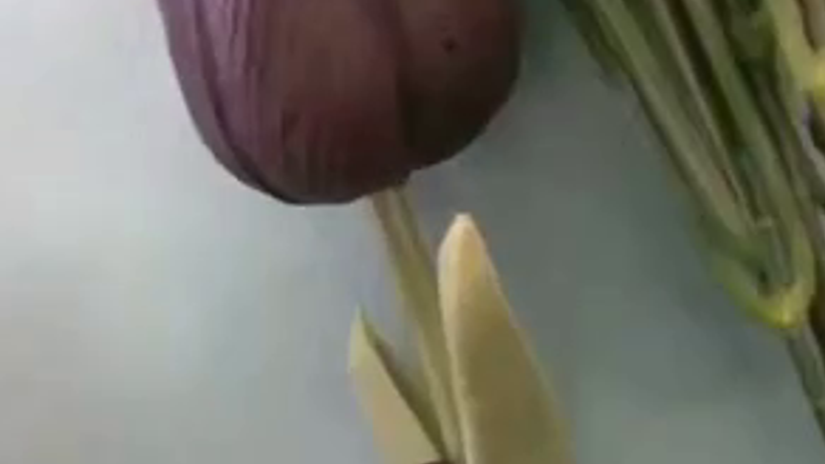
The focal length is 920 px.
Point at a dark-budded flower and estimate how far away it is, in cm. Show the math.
Pixel: (326, 7)
Edges: (162, 16), (521, 16)
Size in pixels = 521 - 162 = 359 px
Actual size ≈ 3.3 cm
Distance from the camera = focal length * actual size / size in pixels = 920 * 3.3 / 359 = 8.5 cm
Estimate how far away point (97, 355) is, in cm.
12.7
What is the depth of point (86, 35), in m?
0.12
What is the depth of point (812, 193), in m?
0.09
